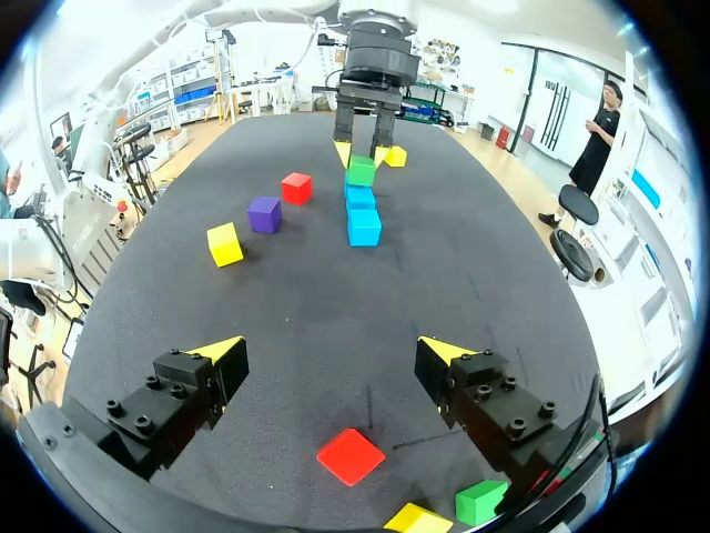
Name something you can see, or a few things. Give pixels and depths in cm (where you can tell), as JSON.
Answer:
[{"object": "yellow cube", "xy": [416, 518]}, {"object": "green cube", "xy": [483, 501]}, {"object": "red cube", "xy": [352, 455], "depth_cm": 10.0}]

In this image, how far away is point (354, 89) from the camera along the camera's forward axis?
0.707 ft

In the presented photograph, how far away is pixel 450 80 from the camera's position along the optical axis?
323.4 centimetres

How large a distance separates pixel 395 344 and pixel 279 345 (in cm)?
9.6

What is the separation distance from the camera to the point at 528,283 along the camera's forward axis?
0.232 m

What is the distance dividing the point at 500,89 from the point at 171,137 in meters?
6.108

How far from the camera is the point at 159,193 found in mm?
1554

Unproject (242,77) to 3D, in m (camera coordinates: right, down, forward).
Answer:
(-1.670, -3.123, 2.886)

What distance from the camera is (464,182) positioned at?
15.30 inches

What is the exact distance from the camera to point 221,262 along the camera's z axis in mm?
222

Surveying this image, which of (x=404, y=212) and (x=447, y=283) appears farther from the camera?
(x=404, y=212)

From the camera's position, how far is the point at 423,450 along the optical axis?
122 mm

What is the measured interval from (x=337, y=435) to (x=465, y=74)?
5.418 metres

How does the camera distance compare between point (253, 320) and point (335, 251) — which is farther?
point (335, 251)

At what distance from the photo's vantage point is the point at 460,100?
11.127 feet

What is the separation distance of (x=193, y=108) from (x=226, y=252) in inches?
197.57

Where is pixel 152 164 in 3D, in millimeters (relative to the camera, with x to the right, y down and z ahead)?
(-2251, -1125, 1989)

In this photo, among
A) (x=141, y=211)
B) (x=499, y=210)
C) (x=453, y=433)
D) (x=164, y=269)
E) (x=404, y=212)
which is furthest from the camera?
(x=141, y=211)
